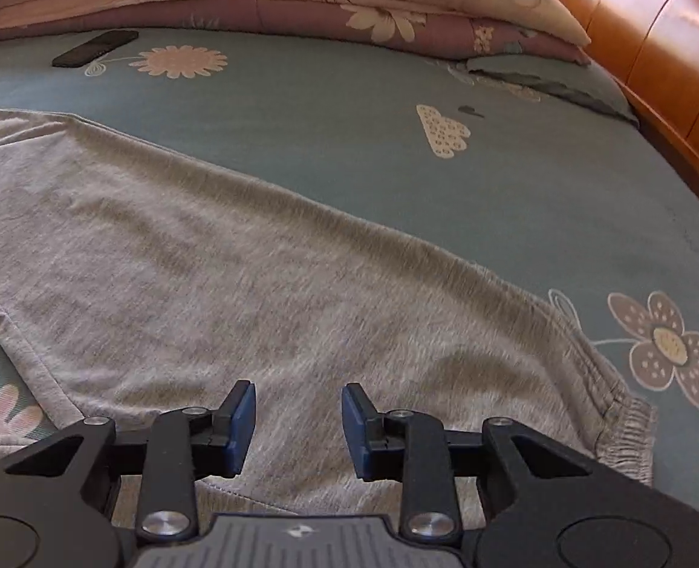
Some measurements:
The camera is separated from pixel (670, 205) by 56 cm.
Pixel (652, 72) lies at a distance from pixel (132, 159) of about 100 cm.
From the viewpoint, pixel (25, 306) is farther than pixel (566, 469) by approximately 19 cm.
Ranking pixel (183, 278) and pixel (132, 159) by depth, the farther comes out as pixel (132, 159).
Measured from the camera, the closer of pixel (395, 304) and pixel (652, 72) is pixel (395, 304).
